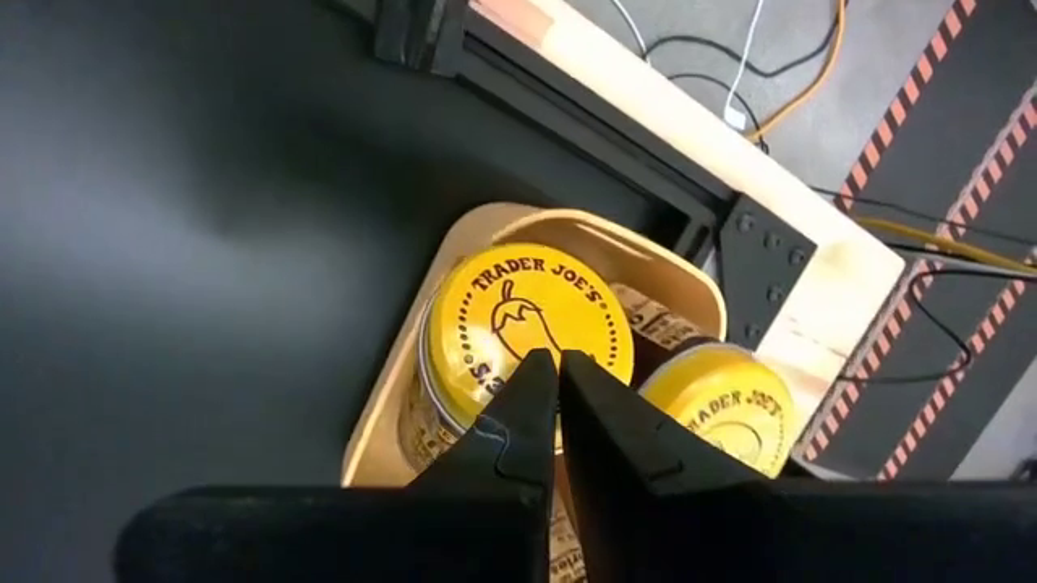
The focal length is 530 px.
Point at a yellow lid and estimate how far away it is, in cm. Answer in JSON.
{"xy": [524, 300], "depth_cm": 12.5}
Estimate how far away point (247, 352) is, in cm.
19.3
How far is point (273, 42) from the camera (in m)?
0.16
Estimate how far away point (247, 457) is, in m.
0.21
